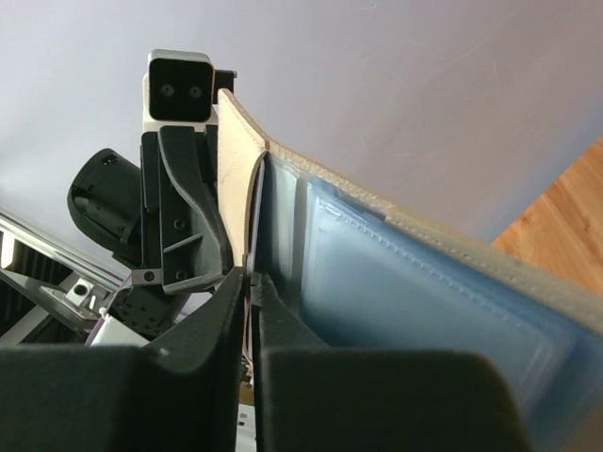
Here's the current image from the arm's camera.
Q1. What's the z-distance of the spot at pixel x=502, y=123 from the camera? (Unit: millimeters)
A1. That's 560 mm.

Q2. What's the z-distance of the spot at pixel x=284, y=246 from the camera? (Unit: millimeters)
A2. That's 128 mm.

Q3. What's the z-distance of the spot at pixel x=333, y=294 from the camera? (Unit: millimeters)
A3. That's 109 mm.

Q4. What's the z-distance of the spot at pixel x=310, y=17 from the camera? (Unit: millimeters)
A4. That's 536 mm.

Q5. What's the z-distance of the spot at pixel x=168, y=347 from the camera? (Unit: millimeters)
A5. That's 74 mm.

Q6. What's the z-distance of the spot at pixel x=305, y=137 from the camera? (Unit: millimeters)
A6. That's 618 mm.

